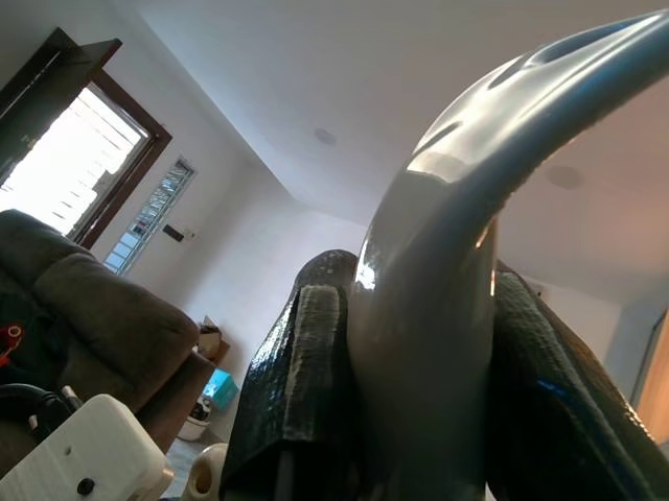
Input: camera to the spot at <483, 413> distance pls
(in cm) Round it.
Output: 6 centimetres.
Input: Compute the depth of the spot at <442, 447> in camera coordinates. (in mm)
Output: 60 millimetres.
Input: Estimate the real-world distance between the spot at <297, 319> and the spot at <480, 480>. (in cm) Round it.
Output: 4 centimetres.
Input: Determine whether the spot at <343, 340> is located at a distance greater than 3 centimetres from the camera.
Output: Yes.
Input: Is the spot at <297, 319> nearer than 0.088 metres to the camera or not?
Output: Yes.
